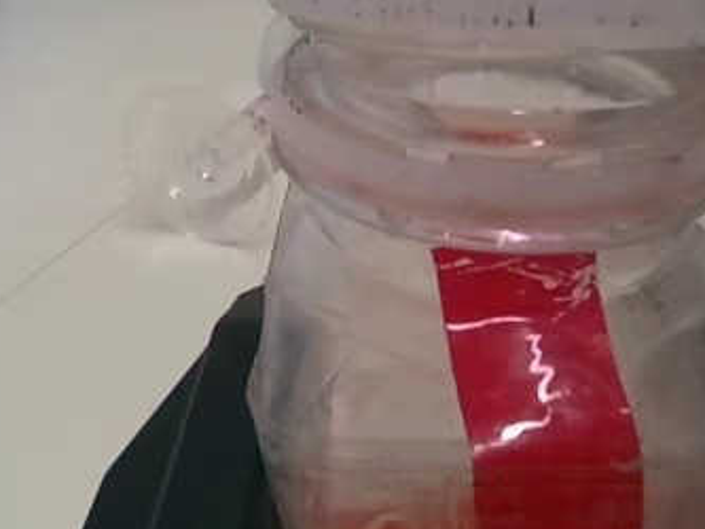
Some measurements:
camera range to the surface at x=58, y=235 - 34.7 cm
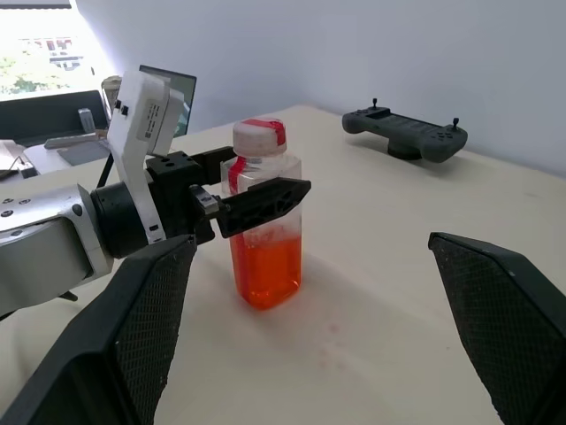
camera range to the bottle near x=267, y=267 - 27.8 cm
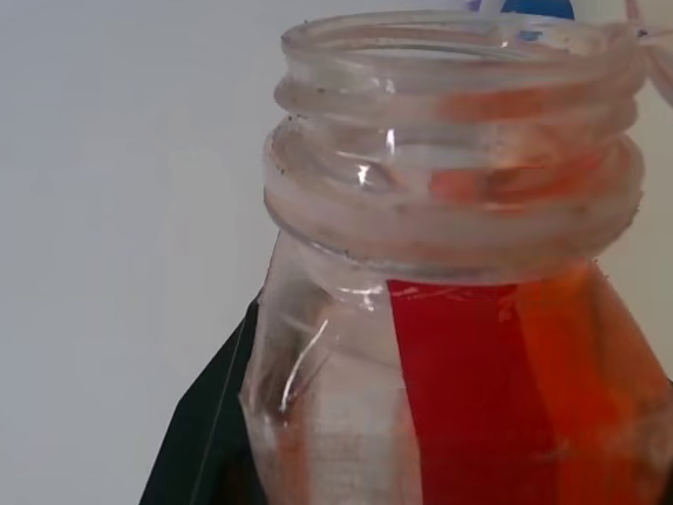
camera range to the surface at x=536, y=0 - 47.9 cm
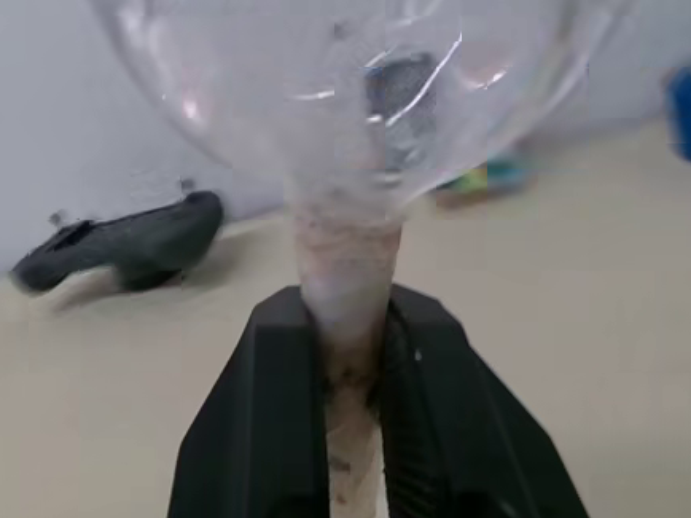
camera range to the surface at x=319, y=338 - 8.1 cm
